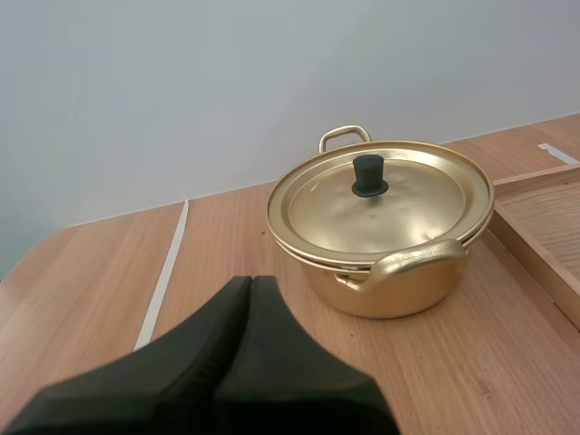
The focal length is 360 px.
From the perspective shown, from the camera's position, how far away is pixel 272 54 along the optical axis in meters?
0.415

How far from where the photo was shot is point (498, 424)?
19.6 cm

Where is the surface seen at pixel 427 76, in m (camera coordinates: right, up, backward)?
(0.169, 0.172, -0.437)

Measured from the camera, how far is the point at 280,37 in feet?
1.332

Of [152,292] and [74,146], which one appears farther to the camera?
[74,146]

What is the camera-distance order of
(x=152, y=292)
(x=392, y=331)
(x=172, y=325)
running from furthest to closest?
(x=152, y=292), (x=172, y=325), (x=392, y=331)

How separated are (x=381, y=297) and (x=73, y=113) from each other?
41.9cm

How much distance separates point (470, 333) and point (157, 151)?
406mm

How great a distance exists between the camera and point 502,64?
43.3cm

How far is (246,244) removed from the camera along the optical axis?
39.2 centimetres

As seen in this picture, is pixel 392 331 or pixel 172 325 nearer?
pixel 392 331

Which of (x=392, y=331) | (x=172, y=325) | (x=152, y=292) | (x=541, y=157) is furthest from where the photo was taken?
(x=541, y=157)

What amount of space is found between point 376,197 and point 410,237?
45mm

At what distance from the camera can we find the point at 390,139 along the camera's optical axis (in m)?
0.478

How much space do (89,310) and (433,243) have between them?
0.327 m

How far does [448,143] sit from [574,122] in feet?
0.513

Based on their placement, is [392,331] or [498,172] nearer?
[392,331]

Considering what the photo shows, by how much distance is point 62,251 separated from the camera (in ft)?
1.530

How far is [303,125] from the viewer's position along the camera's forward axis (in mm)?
462

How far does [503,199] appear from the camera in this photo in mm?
341

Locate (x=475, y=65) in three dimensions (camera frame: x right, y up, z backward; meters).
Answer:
(0.226, 0.185, -0.432)

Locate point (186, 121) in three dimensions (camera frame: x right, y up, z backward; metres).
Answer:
(-0.129, 0.120, -0.452)

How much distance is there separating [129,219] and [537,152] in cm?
52.5
